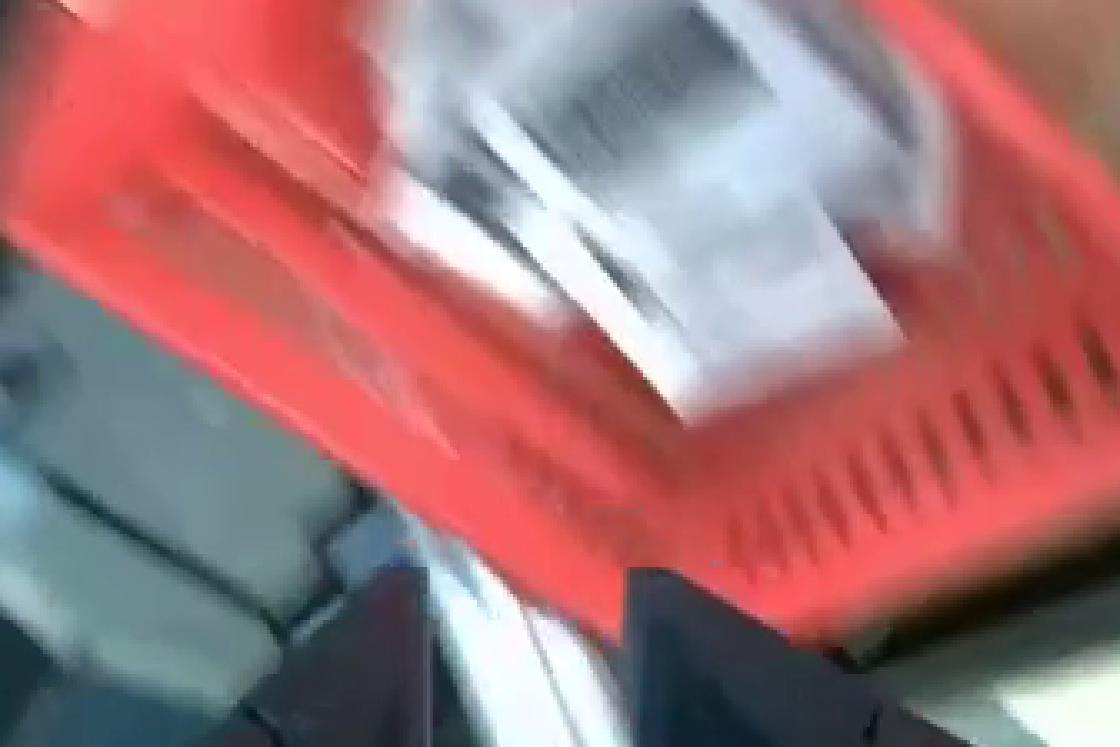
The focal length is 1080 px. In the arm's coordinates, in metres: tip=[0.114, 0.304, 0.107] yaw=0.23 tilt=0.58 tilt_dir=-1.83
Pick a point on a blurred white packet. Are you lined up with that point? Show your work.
Blurred white packet: pixel (521, 695)
Spot straight below the gripper: (686, 116)
Error right in the image ≈ -0.008 m
Error up in the image ≈ -0.115 m
Image right, in the arm's axes = (cos(yaw), sin(yaw)) = (cos(0.23), sin(0.23)) = (0.974, 0.228)
Image up, in the arm's axes = (-sin(yaw), cos(yaw)) = (-0.228, 0.974)
Move = error right · image right + error up · image up = -0.008 · (0.974, 0.228) + (-0.115) · (-0.228, 0.974) = (0.018, -0.114) m
New position = tip + move = (0.114, 0.304) + (0.018, -0.114) = (0.132, 0.190) m
Length of the move = √(0.018² + (-0.114)²) = 0.115 m
Lined up (within 0.02 m)? 0.115 ≥ 0.02, so no
